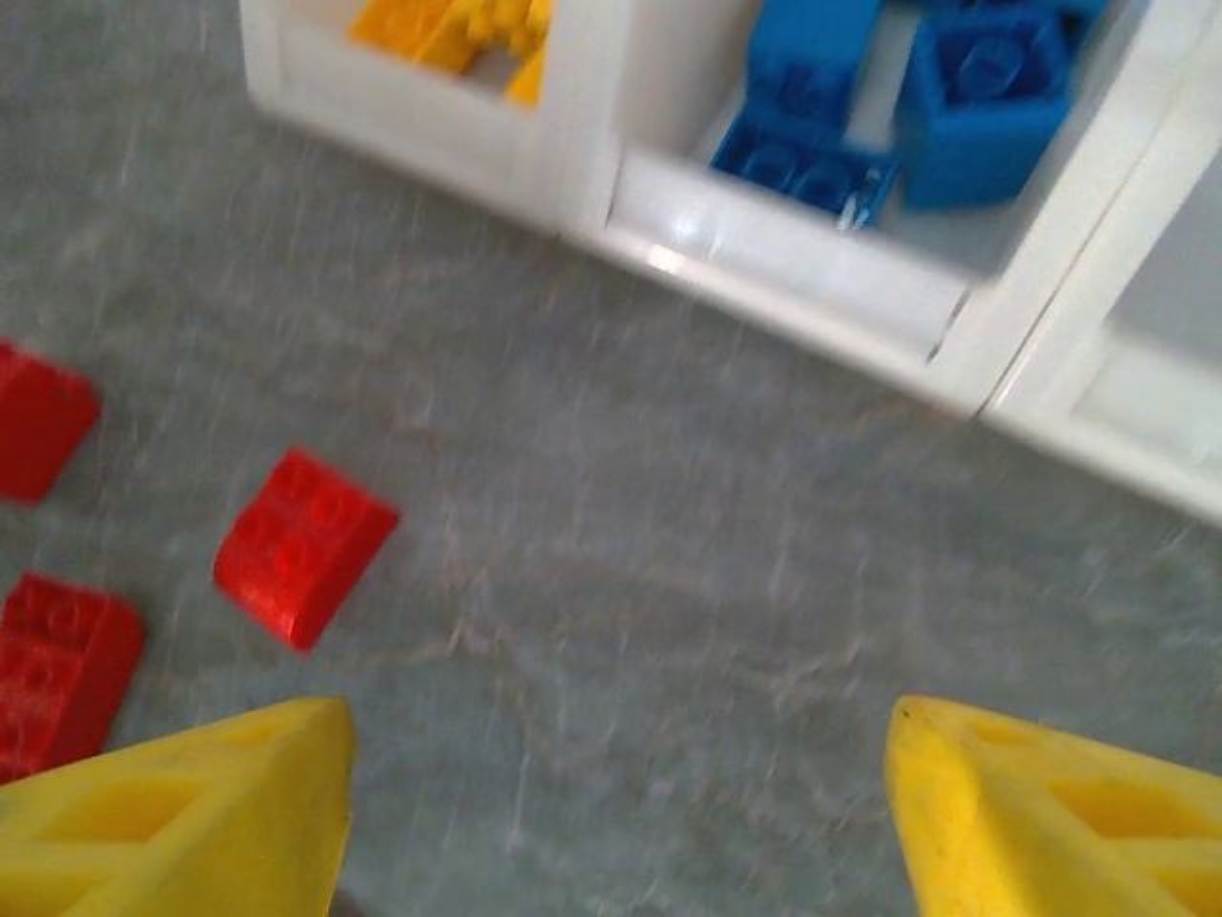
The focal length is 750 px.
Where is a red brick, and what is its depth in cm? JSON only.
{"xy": [302, 543], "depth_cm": 19.7}
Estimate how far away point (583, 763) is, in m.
0.19
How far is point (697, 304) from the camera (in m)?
0.23
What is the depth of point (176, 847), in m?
0.06
